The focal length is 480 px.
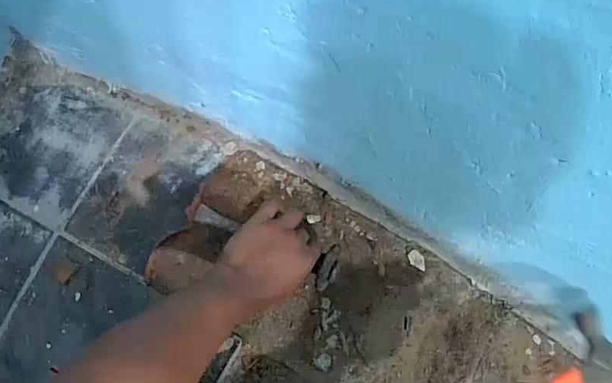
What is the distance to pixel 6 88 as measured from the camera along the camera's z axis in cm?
68.0

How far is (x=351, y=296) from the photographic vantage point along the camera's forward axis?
623 mm

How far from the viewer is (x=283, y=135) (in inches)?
23.09

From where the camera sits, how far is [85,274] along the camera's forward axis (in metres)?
0.581

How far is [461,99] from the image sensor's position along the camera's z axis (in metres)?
0.369

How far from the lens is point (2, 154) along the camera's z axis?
0.640 metres

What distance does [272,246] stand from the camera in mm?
496

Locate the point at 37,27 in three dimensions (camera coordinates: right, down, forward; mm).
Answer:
(-384, -271, 610)

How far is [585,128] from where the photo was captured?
0.304 meters

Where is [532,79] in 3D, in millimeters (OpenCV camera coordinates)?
(163, -84, 304)

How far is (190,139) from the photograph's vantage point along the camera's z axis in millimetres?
669

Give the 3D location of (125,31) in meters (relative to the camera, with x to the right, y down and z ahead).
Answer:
(-0.207, -0.204, 0.528)
